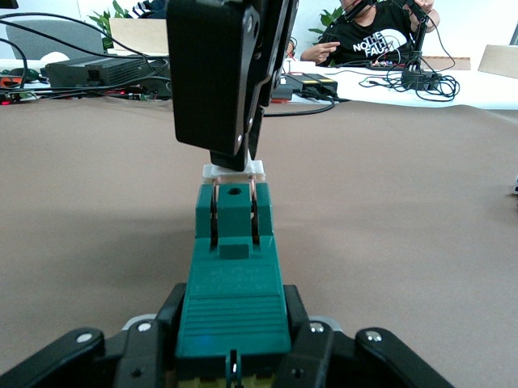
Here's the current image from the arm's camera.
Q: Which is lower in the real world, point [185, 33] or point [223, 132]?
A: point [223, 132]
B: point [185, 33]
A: A
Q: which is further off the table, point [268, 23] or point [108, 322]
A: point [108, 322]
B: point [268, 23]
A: B
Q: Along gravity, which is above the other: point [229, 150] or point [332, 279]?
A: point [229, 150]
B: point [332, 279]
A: A
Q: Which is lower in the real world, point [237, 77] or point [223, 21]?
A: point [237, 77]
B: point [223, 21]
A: A
